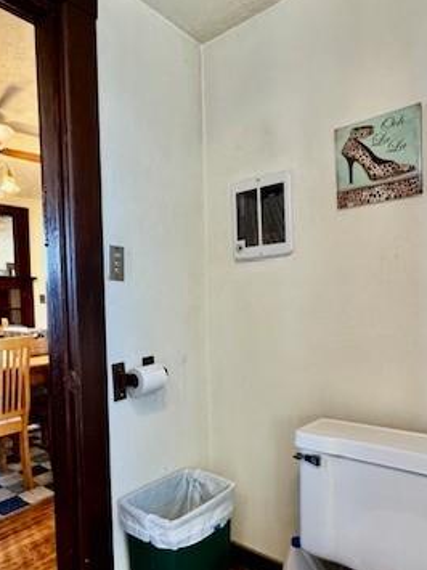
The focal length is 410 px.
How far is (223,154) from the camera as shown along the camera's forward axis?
69.9 inches

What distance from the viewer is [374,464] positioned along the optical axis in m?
1.14

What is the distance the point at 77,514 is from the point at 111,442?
0.24 m

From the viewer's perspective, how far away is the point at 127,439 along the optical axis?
1.42 metres

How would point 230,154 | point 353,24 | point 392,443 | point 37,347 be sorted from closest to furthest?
point 392,443 < point 353,24 < point 230,154 < point 37,347

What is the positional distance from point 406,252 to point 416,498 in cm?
72

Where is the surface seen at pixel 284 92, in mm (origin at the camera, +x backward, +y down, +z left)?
(-1612, -701, -261)

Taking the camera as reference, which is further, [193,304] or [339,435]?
[193,304]

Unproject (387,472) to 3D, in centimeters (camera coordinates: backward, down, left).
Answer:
(-112, 53, -49)

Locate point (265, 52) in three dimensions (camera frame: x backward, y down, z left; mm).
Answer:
(-1676, -876, -196)

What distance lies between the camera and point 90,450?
4.18ft

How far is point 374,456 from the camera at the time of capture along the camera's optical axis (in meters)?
1.14

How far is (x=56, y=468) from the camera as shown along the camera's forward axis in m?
1.29

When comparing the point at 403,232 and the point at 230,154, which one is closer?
the point at 403,232

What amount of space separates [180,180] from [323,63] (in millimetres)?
651

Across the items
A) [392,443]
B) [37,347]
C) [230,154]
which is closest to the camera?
[392,443]

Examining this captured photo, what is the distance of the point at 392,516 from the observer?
1111mm

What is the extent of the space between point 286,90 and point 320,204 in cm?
46

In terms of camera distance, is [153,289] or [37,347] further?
[37,347]

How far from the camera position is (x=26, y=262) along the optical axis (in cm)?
545

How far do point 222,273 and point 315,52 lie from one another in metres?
0.86

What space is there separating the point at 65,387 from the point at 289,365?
82 cm

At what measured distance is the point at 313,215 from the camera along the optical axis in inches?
59.8
